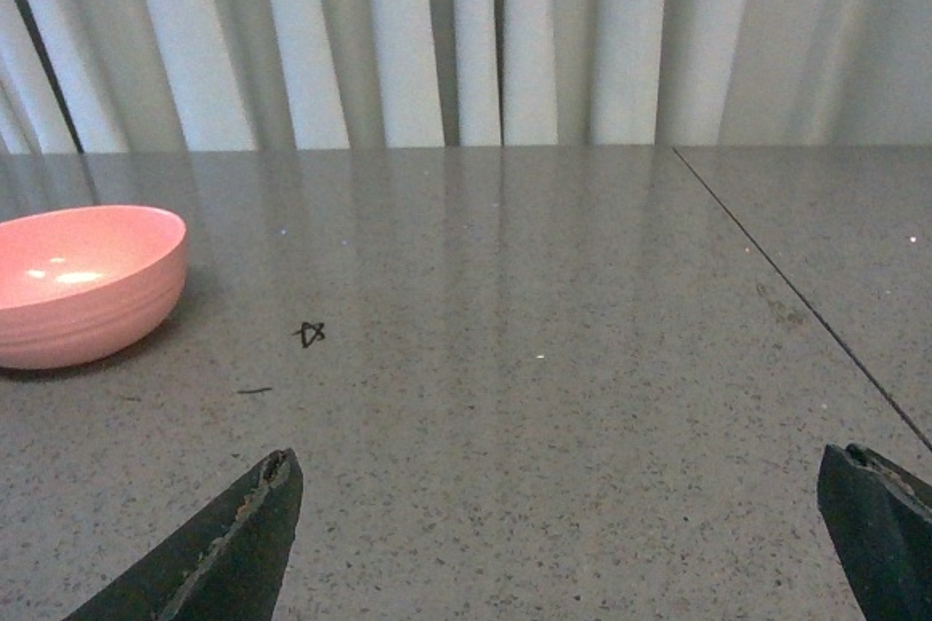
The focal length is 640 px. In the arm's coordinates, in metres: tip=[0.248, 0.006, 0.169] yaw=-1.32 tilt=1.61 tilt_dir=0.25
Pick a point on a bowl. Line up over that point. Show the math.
Bowl: at (119, 288)
Spot straight below the gripper: below the image
Offset right in the image ~ -0.190 m
Offset up in the image ~ 0.201 m
Image right, in the arm's axes = (cos(yaw), sin(yaw)) = (cos(-1.32), sin(-1.32)) = (0.248, -0.969)
Image up, in the arm's axes = (-sin(yaw), cos(yaw)) = (0.969, 0.248)
Move = offset right * image right + offset up * image up = -0.190 * (0.248, -0.969) + 0.201 * (0.969, 0.248) = (0.148, 0.234) m
New position = tip + move = (0.248, 0.006) + (0.148, 0.234) = (0.396, 0.240) m
Distance to move = sqrt(0.148**2 + 0.234**2) = 0.277 m
Lined up before moving (within 0.02 m)? 0.277 >= 0.02, so no
